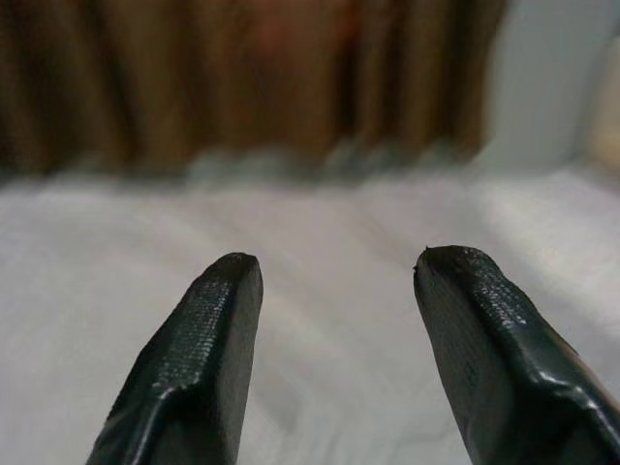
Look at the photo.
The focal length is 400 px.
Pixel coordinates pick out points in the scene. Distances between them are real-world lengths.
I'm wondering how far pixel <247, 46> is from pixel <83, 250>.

57.2 centimetres

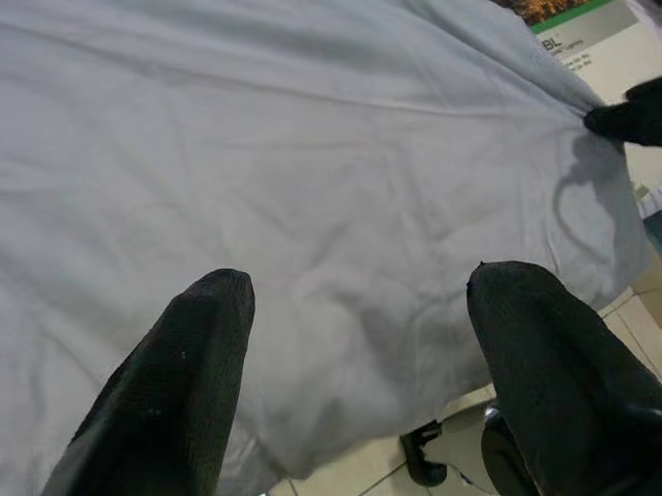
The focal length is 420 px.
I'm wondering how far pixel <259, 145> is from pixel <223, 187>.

3.3 centimetres

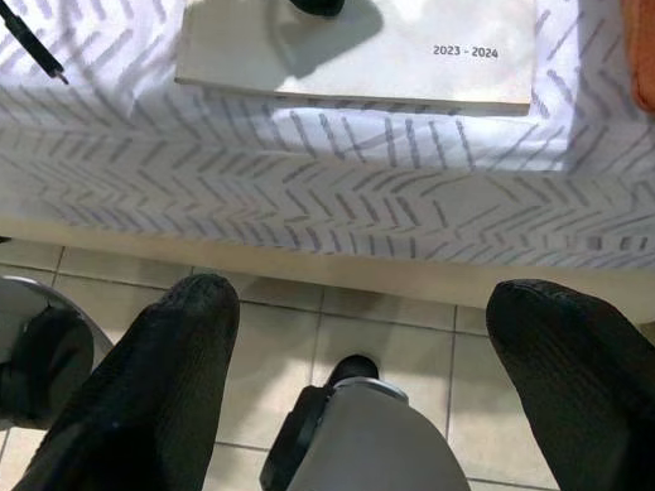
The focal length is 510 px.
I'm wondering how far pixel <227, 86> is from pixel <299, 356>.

45.9 centimetres

